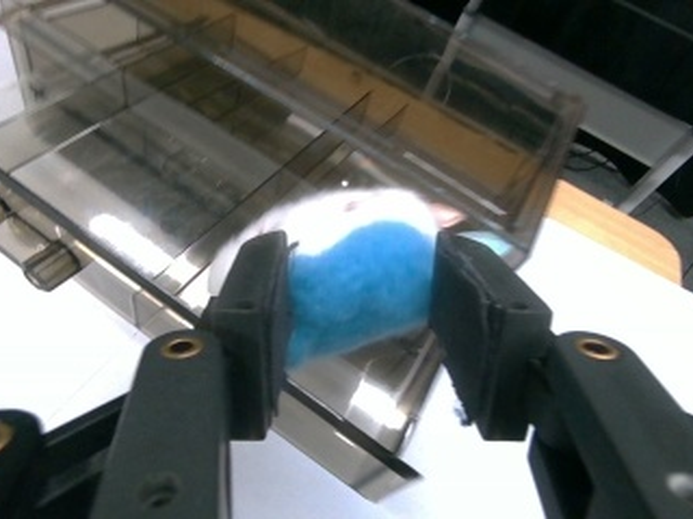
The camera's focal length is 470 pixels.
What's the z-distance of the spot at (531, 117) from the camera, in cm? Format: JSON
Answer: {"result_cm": 23.2}
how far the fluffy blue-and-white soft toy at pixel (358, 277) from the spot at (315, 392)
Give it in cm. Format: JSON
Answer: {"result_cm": 12.2}
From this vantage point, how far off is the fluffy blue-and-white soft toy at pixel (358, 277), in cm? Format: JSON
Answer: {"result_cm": 9.8}
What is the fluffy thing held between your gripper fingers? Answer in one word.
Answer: Toy
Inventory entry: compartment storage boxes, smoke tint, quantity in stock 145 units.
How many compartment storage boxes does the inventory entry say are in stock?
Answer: The inventory entry says 145 units are in stock.
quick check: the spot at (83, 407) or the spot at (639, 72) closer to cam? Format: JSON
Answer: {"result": "spot at (83, 407)"}
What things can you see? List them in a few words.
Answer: Plush toy, clear compartment box, white table, gripper fingers
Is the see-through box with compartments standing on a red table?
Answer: No, the table under the see-through box is white.
